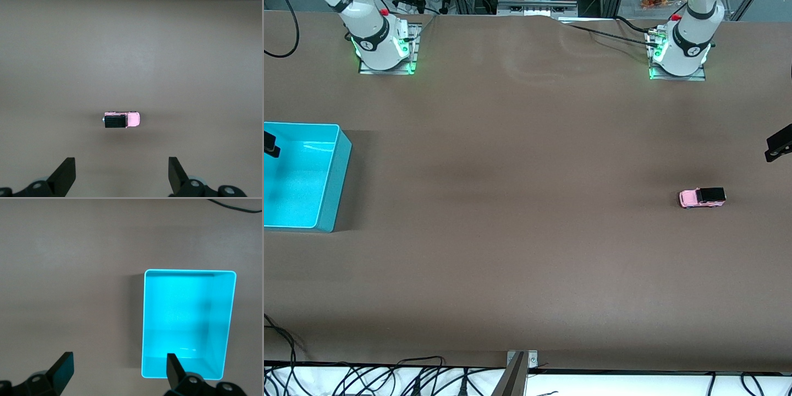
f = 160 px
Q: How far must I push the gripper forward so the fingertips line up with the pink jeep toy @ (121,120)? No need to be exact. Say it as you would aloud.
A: Three hundred seventy-five millimetres.
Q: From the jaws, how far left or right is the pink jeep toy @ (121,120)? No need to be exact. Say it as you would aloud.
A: Left: twenty-six millimetres.
